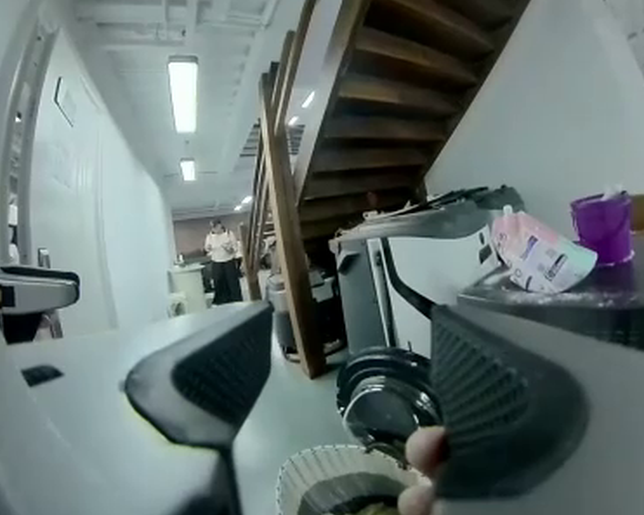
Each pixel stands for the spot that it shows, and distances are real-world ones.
**Question:** How much is the distance from pixel (190,293) to pixel (261,44)? Use a full sentence.
**Answer:** A string stretched from pixel (190,293) to pixel (261,44) would measure 3.92 meters.

**Question:** Taking 0.6 meters as the threshold, is pixel (450,293) beyond it from the camera? (yes/no)
**Answer:** yes

**Question:** Tell me how far into the scene pixel (316,177) sits, measured from the camera. Use a full sentence.
**Answer:** The camera is separated from pixel (316,177) by 1.88 meters.

**Question:** Is pixel (190,293) nearer the camera than pixel (460,125) is? (yes/no)
**Answer:** no

**Question:** Say which is more distant from the camera: pixel (118,170) or pixel (261,44). Use a full sentence.
**Answer:** Of the two, pixel (118,170) and pixel (261,44), the farther is pixel (118,170).

